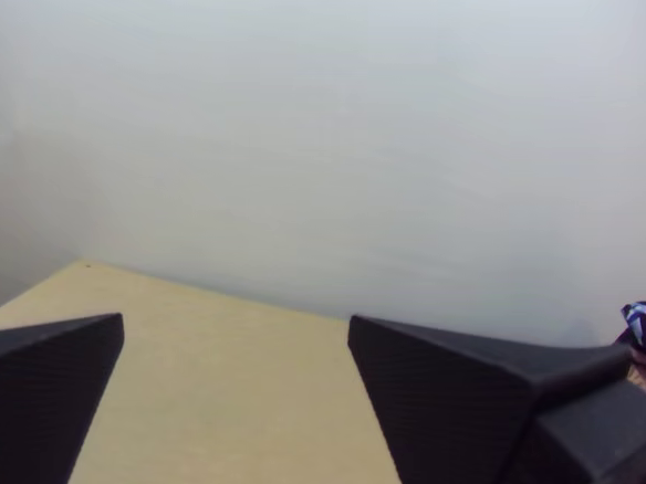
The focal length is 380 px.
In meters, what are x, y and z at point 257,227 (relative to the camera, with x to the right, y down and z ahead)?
(-0.098, -0.022, 0.566)

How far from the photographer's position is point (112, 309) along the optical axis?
13.64 inches

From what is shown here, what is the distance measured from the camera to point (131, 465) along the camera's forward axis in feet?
0.598

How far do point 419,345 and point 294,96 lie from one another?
0.512m

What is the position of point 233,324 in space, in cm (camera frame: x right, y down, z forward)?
(-9.7, 9.2, 41.0)

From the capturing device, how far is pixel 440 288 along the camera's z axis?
2.153 feet

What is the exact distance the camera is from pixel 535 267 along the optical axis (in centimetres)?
69.8

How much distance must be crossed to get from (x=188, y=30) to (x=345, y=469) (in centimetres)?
57.2

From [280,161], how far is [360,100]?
15.6 cm

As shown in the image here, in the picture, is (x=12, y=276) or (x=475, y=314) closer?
(x=12, y=276)

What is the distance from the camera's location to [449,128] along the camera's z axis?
0.592 m

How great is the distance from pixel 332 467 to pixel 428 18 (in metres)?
0.628

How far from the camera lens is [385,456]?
0.873ft

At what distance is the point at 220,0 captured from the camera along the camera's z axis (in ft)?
1.555

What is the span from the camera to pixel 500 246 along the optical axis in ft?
2.184

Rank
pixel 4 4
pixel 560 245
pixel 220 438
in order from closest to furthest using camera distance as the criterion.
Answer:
pixel 220 438 < pixel 4 4 < pixel 560 245

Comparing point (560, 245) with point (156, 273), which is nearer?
point (156, 273)

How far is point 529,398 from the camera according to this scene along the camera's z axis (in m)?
0.051

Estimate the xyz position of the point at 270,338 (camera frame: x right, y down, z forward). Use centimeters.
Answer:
(-5.5, 10.6, 40.4)

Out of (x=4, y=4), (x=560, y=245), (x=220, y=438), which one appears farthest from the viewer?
(x=560, y=245)

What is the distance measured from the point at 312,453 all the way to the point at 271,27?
0.539 metres

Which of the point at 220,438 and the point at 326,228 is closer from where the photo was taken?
the point at 220,438

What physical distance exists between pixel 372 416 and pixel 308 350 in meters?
0.113
